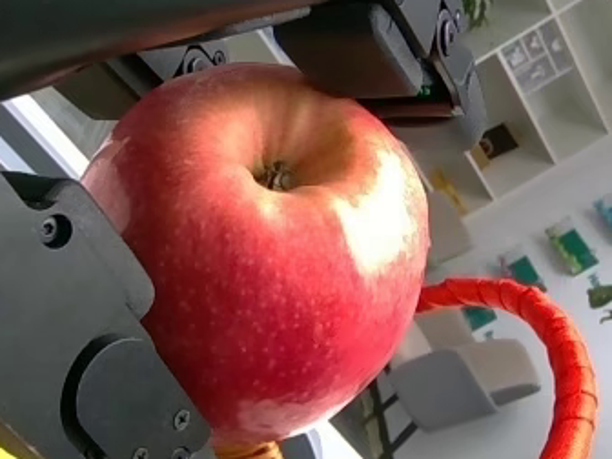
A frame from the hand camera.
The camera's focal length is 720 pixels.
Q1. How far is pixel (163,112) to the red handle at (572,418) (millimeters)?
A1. About 103 mm, straight-line.

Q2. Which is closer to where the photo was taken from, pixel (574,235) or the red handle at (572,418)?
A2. Should be the red handle at (572,418).

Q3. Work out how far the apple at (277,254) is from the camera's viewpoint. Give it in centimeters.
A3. 11.6 cm or so.

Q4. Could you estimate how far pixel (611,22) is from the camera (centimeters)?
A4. 361.5 cm or so.

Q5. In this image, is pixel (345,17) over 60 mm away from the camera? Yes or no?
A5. yes

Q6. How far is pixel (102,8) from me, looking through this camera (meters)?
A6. Roughly 0.065 m.

